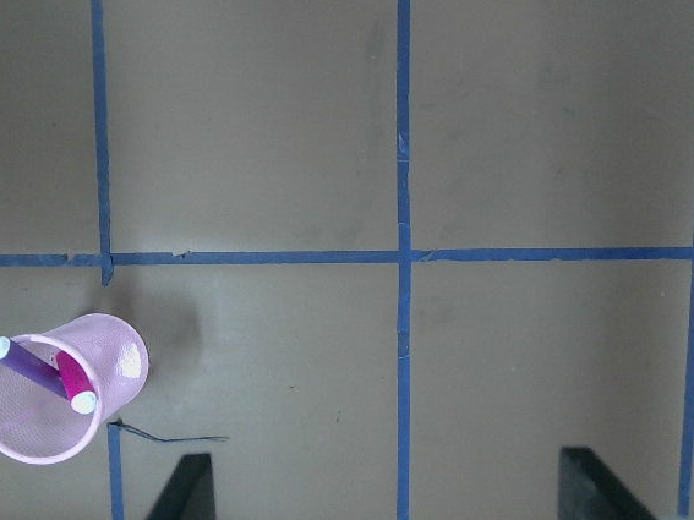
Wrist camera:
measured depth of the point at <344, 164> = 46.0 cm
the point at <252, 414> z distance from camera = 48.2 cm
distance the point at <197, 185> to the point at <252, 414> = 19.7 cm
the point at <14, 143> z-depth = 46.1 cm
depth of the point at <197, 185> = 46.3 cm
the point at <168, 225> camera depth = 46.7 cm
